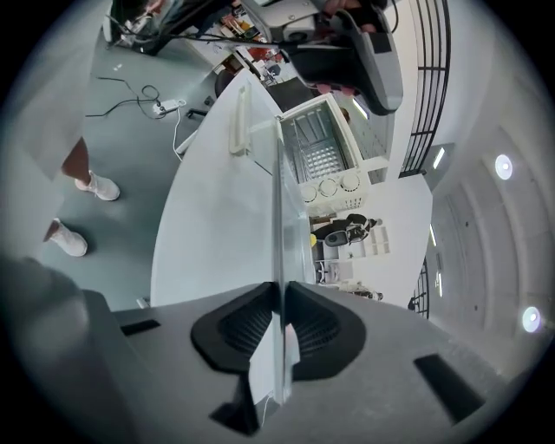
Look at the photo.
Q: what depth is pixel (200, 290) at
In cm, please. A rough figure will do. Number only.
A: 16
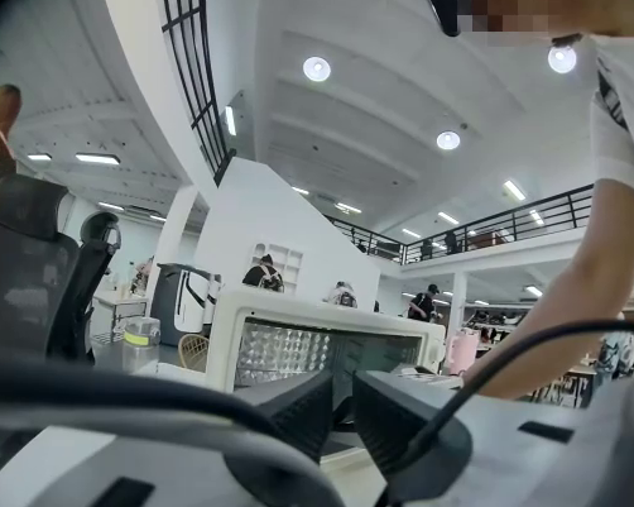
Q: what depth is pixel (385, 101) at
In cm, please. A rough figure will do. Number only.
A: 374
